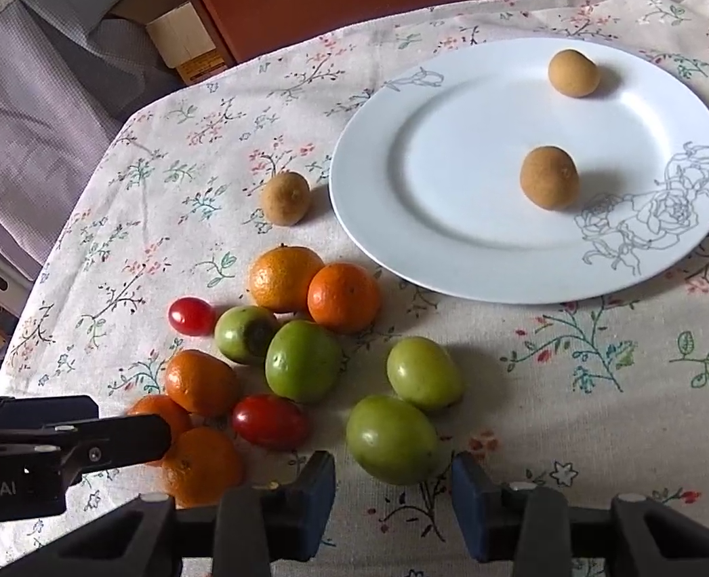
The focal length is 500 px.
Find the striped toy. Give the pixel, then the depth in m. Not found.
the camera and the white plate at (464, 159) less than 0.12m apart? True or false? False.
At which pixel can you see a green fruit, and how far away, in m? (392, 439), 0.157m
